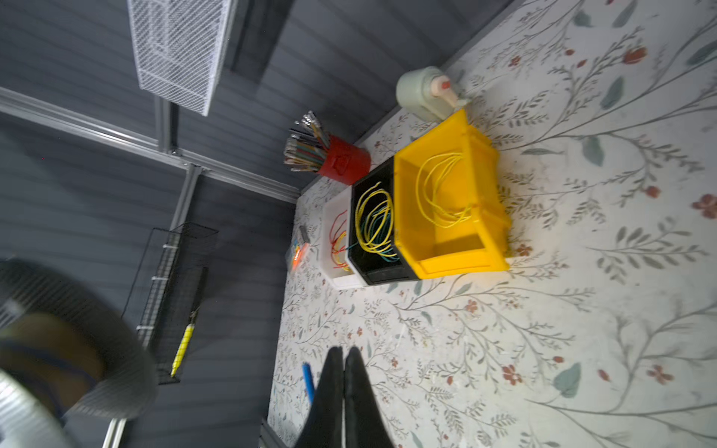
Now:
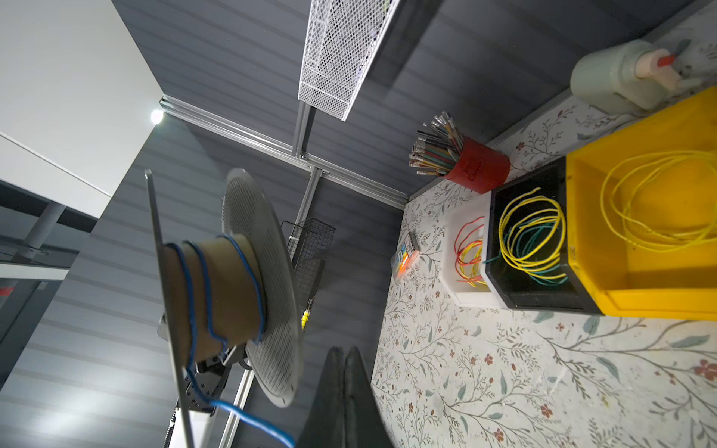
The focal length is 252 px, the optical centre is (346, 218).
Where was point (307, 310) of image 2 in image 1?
[190, 325]
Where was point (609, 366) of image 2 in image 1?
[427, 316]
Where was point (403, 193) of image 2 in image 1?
[294, 188]
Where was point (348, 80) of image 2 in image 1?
[202, 73]
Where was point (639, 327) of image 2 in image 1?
[441, 284]
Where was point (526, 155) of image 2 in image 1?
[381, 153]
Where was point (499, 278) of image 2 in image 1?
[360, 261]
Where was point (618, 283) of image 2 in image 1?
[429, 254]
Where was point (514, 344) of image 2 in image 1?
[375, 314]
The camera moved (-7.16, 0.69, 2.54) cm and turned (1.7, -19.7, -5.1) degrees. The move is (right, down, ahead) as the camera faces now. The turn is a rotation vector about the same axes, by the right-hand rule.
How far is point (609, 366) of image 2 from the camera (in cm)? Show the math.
In image 1: (427, 316)
Lens distortion: small, but non-square pixels can throw off triangulation
Depth by eye ≈ 28.4 cm
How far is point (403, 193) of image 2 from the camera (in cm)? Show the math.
In image 1: (294, 188)
Lens distortion: small
With the camera's turn undone = (294, 188) rotated by (-1.7, 19.7, 5.1) degrees = (384, 195)
Parallax in x = 384 - 403 = -19 px
Pixels from centre = 384 - 346 = 38 px
Depth = (focal length * move right - pixels from centre * move ahead) / parallax = (252 * (-7.16) - 38 * 2.54) / (-19) = (-1804.32 - 96.52) / (-19) = -1900.84 / (-19) = 100.0 cm
